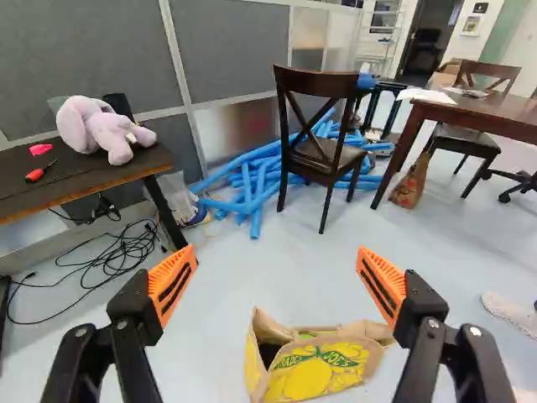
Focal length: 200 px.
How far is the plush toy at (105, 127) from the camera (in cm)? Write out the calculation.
True size: about 18.3 cm
Edges: (89, 153), (115, 112)
Size in the image = sqrt((115 - 89)^2 + (153 - 112)^2) = 49 px
Depth = focal length * true size / size in the image = 200 * 18.3 / 49 = 74.7 cm
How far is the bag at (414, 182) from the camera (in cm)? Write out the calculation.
True size: about 44.2 cm
Edges: (399, 205), (430, 159)
Size in the image = sqrt((430 - 399)^2 + (205 - 159)^2) = 55 px
Depth = focal length * true size / size in the image = 200 * 44.2 / 55 = 160.7 cm
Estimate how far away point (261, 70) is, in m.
1.48
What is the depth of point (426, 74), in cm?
546.2
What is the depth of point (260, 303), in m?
1.00
